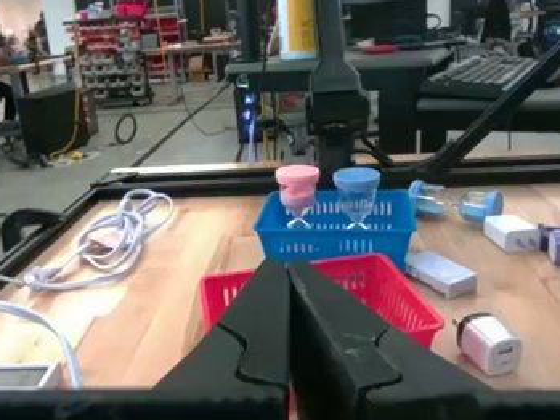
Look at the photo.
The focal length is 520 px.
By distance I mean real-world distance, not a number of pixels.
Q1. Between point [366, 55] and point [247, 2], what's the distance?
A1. Roughly 28.5 cm

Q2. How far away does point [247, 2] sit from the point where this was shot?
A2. Roughly 112.5 cm

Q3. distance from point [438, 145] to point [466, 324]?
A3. Roughly 71.1 cm

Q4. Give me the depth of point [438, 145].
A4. Roughly 104.5 cm

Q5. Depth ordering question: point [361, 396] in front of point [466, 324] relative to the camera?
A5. Yes

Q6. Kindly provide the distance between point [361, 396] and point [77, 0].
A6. Roughly 540.3 cm

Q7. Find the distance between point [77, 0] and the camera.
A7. Roughly 469.8 cm

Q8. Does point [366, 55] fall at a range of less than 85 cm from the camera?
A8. No

